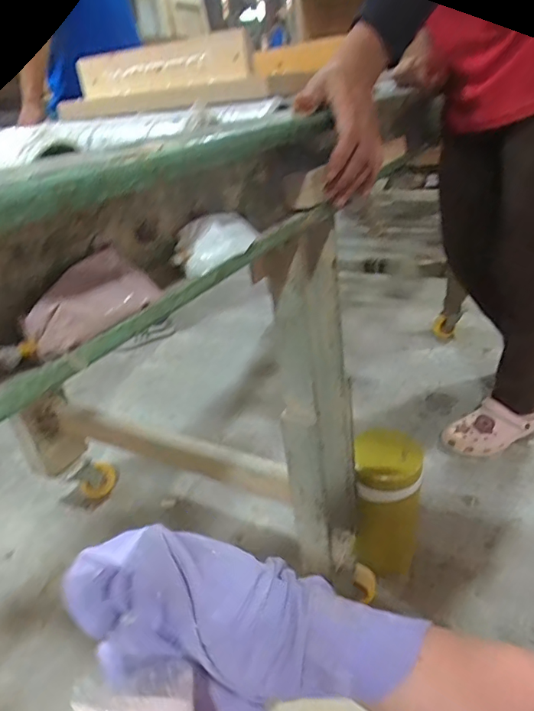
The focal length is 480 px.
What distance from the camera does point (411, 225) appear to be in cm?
250.4

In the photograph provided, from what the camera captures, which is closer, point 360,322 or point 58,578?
point 58,578

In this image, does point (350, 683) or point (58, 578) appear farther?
point (58, 578)

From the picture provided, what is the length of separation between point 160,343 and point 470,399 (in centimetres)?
98.0

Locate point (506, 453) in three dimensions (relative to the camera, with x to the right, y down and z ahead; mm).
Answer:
(509, 209, 1032)

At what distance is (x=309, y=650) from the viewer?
302mm

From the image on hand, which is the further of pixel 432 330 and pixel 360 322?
pixel 360 322

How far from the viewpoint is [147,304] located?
11.72 inches

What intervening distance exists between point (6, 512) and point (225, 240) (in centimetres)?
97.5

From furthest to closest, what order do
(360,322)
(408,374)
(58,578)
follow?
1. (360,322)
2. (408,374)
3. (58,578)

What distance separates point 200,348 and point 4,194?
1405mm

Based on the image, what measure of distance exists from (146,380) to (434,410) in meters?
0.852

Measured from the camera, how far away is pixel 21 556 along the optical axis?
0.953 metres

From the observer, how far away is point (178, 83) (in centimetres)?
66.4

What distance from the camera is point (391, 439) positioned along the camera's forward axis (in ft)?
2.549

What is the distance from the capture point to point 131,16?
1.234m

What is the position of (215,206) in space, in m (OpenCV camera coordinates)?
(-0.045, -0.129, 0.420)

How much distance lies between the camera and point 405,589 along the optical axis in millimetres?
791

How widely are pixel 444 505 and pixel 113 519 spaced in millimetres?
678

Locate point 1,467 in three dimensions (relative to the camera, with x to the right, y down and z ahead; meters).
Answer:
(-0.648, 0.273, 1.182)

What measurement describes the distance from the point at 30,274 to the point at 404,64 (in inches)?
26.17

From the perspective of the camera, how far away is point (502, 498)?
94.4cm

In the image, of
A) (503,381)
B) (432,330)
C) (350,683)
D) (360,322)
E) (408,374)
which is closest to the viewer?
(350,683)
